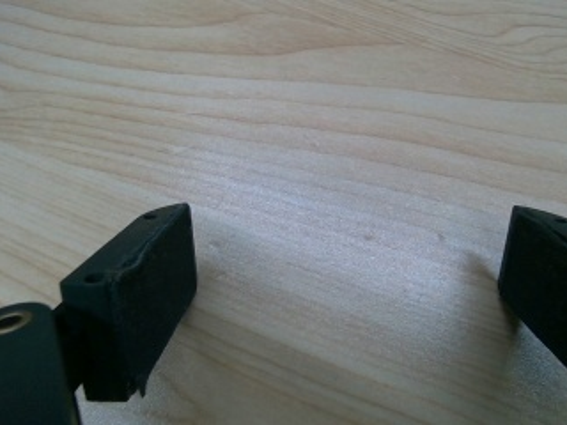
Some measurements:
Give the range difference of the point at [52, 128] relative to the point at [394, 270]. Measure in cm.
3.0 cm.

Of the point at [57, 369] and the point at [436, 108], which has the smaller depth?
The point at [57, 369].

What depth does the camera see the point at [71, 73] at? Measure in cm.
14.2 cm.

